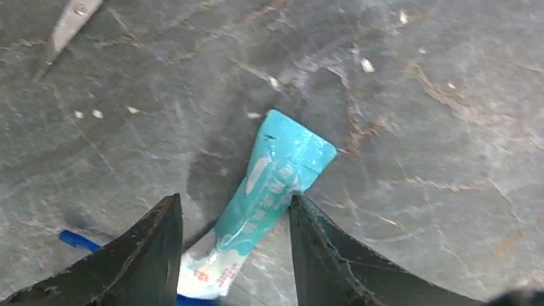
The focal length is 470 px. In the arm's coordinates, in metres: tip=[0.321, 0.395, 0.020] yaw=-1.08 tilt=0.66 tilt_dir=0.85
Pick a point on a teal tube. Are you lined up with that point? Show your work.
Teal tube: pixel (265, 184)
Spot straight below the gripper: (238, 200)
Error right in the picture ≈ 0.010 m
Error up in the picture ≈ 0.007 m
Picture right, in the arm's axes = (cos(yaw), sin(yaw)) = (cos(-1.08), sin(-1.08)) = (0.471, -0.882)
Picture up, in the arm's axes = (-sin(yaw), cos(yaw)) = (0.882, 0.471)
Move = error right · picture right + error up · picture up = 0.010 · (0.471, -0.882) + 0.007 · (0.882, 0.471) = (0.011, -0.006) m
Goal = tip + move = (0.321, 0.395) + (0.011, -0.006) = (0.332, 0.389) m
Length of the move = √(0.011² + (-0.006)²) = 0.013 m
Lined up (within 0.02 m)? 0.013 < 0.02, so yes
